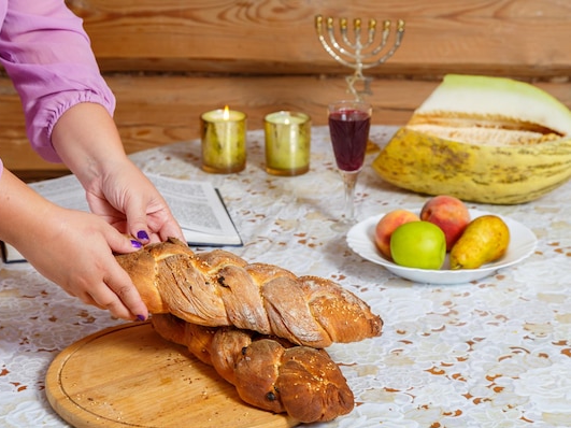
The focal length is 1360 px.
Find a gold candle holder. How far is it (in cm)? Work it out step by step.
Location: (224, 141)
Opposite edges: (224, 108), (224, 172)
Size in pixels = 172 − 108 = 64 px
Physical size ≈ 10.0 cm
Distance from the camera = focal length × physical size / size in pixels = 1360 × 10.0 / 64 = 212.5 cm
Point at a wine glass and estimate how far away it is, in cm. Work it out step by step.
Location: (350, 145)
Opposite edges: (348, 227), (350, 100)
Size in pixels = √((350 − 348)² + (227 − 100)²) = 127 px
Physical size ≈ 17.3 cm
Distance from the camera = focal length × physical size / size in pixels = 1360 × 17.3 / 127 = 185.3 cm
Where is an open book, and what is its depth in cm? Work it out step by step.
Location: (176, 194)
Opposite edges: (30, 185), (228, 215)
Size in pixels = √((228 − 30)² + (215 − 185)²) = 200 px
Physical size ≈ 28.4 cm
Distance from the camera = focal length × physical size / size in pixels = 1360 × 28.4 / 200 = 193.1 cm
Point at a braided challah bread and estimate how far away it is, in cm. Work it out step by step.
Location: (247, 295)
Opposite edges: (118, 262), (381, 327)
Size in pixels = √((381 − 118)² + (327 − 262)²) = 271 px
Physical size ≈ 29.0 cm
Distance from the camera = focal length × physical size / size in pixels = 1360 × 29.0 / 271 = 145.5 cm
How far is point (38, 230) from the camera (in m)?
1.439
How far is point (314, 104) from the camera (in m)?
2.987
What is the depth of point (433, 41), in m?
2.838
